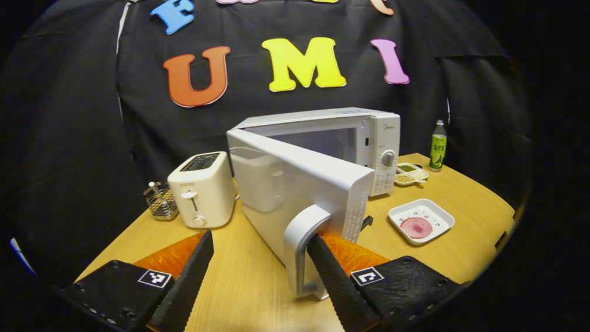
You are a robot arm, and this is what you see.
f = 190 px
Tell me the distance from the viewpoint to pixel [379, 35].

about 0.641 meters

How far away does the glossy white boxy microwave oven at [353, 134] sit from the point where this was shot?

about 0.421 meters

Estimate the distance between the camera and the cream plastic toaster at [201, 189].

about 0.342 meters

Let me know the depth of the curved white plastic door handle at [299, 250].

about 0.131 meters

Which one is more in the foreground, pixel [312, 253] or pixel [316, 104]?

pixel [312, 253]

